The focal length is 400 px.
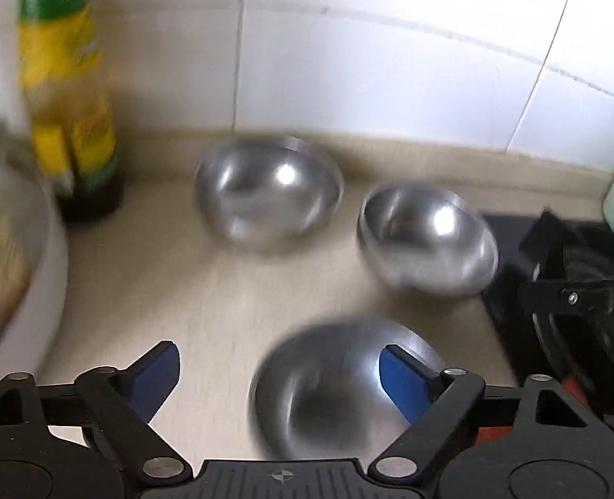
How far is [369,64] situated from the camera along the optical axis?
1.040 feet

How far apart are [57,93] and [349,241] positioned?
0.248 m

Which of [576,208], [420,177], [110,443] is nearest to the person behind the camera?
[110,443]

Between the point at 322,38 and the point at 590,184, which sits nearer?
the point at 322,38

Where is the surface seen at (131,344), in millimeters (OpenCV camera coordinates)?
(-112, 61, 232)

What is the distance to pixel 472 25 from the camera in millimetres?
298

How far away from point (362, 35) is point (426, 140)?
136 mm

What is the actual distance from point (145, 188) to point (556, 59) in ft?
1.445

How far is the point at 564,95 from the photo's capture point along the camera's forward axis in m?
0.364

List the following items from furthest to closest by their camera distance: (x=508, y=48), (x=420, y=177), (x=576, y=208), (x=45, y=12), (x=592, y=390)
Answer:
(x=576, y=208) → (x=420, y=177) → (x=508, y=48) → (x=592, y=390) → (x=45, y=12)

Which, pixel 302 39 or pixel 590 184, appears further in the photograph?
pixel 590 184

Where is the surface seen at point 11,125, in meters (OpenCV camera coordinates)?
(-0.263, -0.114, 0.272)

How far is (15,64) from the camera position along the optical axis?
23.4 centimetres

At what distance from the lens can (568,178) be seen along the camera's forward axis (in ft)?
1.469

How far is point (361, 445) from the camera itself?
0.210m

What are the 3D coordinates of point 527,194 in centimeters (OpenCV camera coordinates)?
(27.5, -6.9, 43.8)

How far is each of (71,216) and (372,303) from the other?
0.794 ft

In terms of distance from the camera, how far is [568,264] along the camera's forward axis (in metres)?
0.306

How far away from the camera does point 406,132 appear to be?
378mm

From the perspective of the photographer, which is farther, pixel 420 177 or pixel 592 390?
pixel 420 177

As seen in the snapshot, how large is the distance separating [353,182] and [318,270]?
123 mm

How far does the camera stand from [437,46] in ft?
1.020

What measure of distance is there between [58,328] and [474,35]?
417 mm
